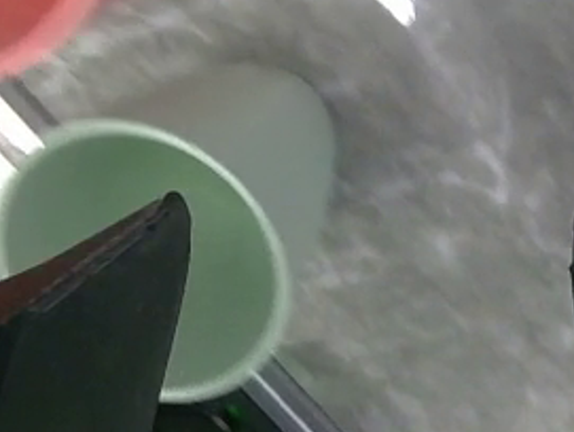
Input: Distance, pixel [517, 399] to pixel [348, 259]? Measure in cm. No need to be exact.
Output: Approximately 9 centimeters
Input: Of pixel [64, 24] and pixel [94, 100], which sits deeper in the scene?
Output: Pixel [94, 100]
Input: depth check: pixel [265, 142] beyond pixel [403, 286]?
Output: No
